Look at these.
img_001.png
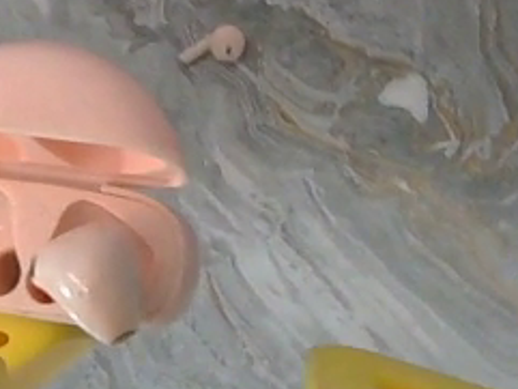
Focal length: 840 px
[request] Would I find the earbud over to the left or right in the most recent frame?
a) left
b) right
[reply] a
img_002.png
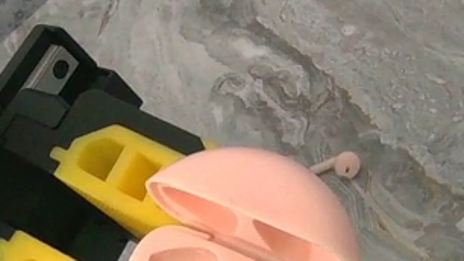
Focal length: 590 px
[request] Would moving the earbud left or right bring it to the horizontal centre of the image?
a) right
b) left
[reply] b
